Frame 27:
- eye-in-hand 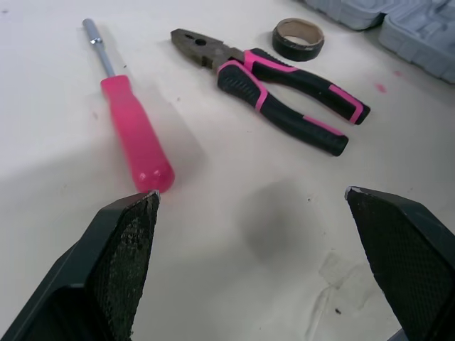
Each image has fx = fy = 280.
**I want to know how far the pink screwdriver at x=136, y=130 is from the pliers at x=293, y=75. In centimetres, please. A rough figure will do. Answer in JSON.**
{"estimate_cm": 11}

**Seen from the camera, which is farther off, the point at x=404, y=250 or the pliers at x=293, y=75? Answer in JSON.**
{"estimate": "pliers at x=293, y=75"}

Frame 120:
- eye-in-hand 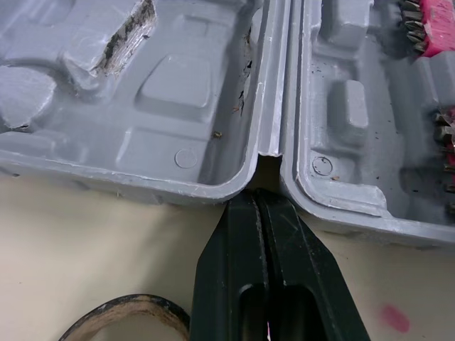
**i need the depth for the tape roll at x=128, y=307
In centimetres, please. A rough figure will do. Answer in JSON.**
{"estimate_cm": 8}

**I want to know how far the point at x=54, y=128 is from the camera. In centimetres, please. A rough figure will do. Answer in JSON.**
{"estimate_cm": 10}

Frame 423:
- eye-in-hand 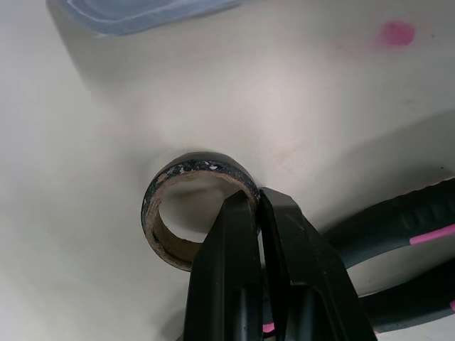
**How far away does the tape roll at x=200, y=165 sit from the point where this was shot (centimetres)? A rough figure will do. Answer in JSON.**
{"estimate_cm": 9}

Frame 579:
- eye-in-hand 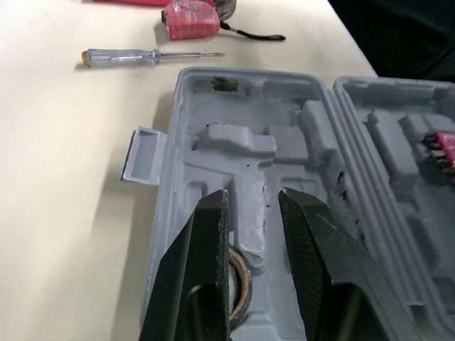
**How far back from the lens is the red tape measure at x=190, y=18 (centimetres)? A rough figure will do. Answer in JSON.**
{"estimate_cm": 29}

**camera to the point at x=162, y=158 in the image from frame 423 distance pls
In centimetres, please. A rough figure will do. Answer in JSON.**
{"estimate_cm": 9}

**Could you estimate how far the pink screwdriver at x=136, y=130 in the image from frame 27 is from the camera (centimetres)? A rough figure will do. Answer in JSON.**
{"estimate_cm": 15}

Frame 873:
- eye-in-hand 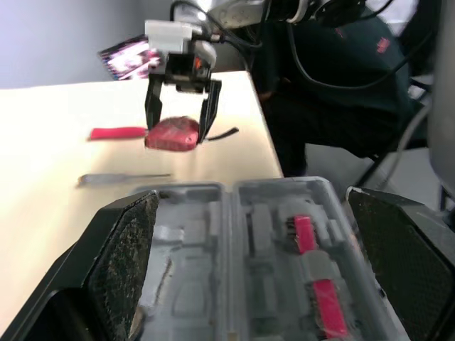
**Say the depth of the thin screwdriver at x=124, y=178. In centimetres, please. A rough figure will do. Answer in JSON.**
{"estimate_cm": 39}

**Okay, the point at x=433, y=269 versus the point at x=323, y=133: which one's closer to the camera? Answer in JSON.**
{"estimate": "point at x=433, y=269"}

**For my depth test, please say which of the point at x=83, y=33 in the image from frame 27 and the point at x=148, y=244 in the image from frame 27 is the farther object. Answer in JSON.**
{"estimate": "point at x=83, y=33 in the image from frame 27"}

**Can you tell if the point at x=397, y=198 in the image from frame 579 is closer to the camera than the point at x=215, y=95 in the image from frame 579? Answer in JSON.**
{"estimate": true}

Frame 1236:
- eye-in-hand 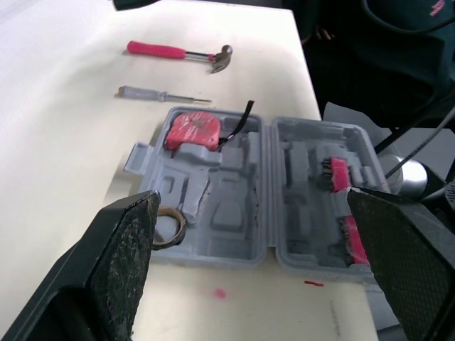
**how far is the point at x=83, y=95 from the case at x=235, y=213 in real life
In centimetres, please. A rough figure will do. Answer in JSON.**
{"estimate_cm": 28}

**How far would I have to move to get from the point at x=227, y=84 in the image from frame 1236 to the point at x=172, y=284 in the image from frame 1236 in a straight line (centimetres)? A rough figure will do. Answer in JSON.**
{"estimate_cm": 31}

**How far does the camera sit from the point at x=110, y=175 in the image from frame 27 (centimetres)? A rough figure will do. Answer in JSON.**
{"estimate_cm": 14}

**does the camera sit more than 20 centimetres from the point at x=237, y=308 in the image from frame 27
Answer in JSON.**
{"estimate": false}

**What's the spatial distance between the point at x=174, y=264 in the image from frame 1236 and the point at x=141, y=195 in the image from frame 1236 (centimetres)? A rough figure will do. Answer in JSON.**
{"estimate_cm": 16}

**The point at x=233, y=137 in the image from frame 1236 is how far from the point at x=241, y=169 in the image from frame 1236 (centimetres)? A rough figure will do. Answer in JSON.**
{"estimate_cm": 6}

